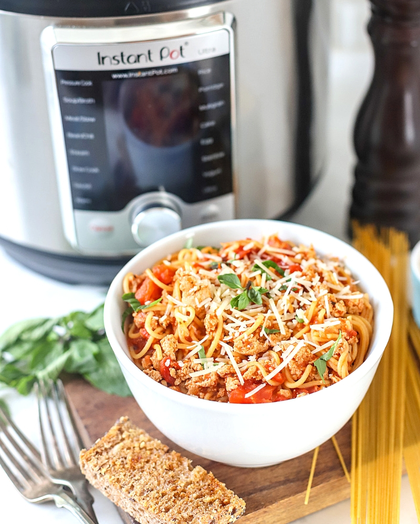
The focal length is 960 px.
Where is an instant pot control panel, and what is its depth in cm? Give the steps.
Pixel: (142, 128)
Edges: (125, 252), (155, 17)
Size in the image = sqrt((155 - 125)^2 + (252 - 17)^2) = 237 px
True size ≈ 16.9 cm
Distance = focal length * true size / size in the image = 960 * 16.9 / 237 = 68.5 cm
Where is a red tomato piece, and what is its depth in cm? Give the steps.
Pixel: (253, 398)
Edges: (229, 396), (273, 390)
Size in the image = sqrt((273 - 229)^2 + (396 - 390)^2) = 44 px
True size ≈ 2.7 cm
Distance = focal length * true size / size in the image = 960 * 2.7 / 44 = 58.9 cm
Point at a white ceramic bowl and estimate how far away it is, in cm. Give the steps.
Pixel: (251, 421)
Edges: (146, 414), (390, 297)
Size in the image = sqrt((390 - 146)^2 + (414 - 297)^2) = 271 px
True size ≈ 16.2 cm
Distance = focal length * true size / size in the image = 960 * 16.2 / 271 = 57.4 cm
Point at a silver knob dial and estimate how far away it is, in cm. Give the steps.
Pixel: (154, 224)
Edges: (132, 233), (178, 215)
Size in the image = sqrt((178 - 132)^2 + (233 - 215)^2) = 49 px
True size ≈ 3.7 cm
Distance = focal length * true size / size in the image = 960 * 3.7 / 49 = 72.5 cm
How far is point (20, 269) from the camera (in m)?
0.828
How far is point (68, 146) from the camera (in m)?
0.687
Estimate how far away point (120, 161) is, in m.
0.693
